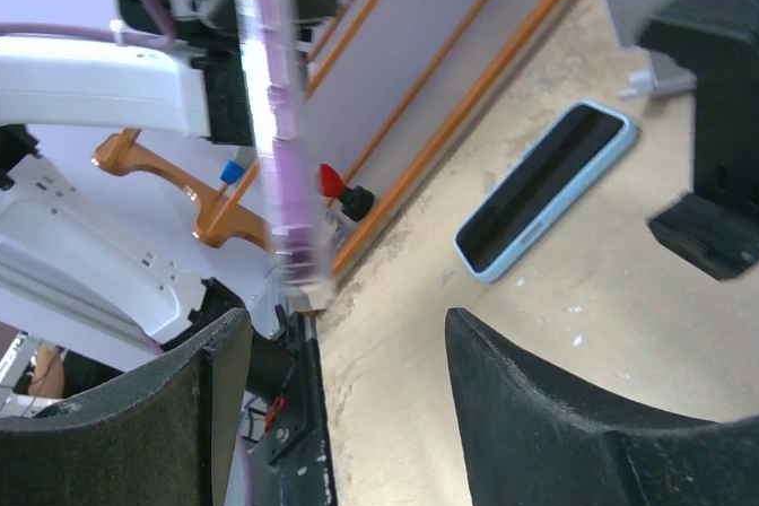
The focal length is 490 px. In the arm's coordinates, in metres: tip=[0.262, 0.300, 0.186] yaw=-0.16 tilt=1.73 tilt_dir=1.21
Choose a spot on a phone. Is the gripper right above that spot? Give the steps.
Phone: at (547, 189)
Spot straight below the gripper: (662, 500)
Offset right in the picture ≈ 0.037 m (measured parallel to the ground, though from here the point appears left of the landing spot)
Offset up in the picture ≈ 0.209 m
Picture right, in the arm's axes = (cos(yaw), sin(yaw)) = (cos(-0.16), sin(-0.16)) = (0.987, -0.159)
Picture up, in the arm's axes = (-sin(yaw), cos(yaw)) = (0.159, 0.987)
Move = offset right · picture right + offset up · picture up = 0.037 · (0.987, -0.159) + 0.209 · (0.159, 0.987) = (0.070, 0.200) m
Goal = tip + move = (0.262, 0.300) + (0.070, 0.200) = (0.332, 0.500) m
Length of the move = √(0.070² + 0.200²) = 0.212 m
Lined up (within 0.02 m)? 0.212 ≥ 0.02, so no
